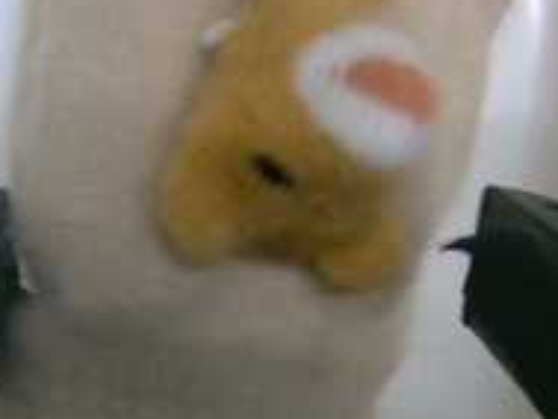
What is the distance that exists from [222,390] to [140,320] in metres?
0.015

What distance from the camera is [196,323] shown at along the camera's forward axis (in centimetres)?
8.6

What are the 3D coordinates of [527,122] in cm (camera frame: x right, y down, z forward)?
(6.0, -2.1, 16.5)

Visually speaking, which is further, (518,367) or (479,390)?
(479,390)

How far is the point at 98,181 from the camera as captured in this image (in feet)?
0.272

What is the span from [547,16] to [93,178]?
13.0cm

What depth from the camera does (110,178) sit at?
0.083 metres

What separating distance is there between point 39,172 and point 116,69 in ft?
0.056

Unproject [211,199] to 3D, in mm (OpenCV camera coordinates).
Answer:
(-9, -1, 81)

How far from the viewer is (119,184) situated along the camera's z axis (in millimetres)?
83

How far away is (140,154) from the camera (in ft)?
0.272

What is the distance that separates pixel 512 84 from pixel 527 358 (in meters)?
0.089

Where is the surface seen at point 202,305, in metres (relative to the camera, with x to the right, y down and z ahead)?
(-0.011, 0.013, 0.086)

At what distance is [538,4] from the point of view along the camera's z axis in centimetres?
16.7

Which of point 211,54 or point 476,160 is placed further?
point 476,160

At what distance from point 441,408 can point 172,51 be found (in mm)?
114

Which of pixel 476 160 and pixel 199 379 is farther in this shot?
pixel 476 160

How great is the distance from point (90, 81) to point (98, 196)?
0.049 feet

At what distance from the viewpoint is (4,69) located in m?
0.129

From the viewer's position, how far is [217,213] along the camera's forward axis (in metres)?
0.082

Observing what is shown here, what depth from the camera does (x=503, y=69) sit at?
0.164m
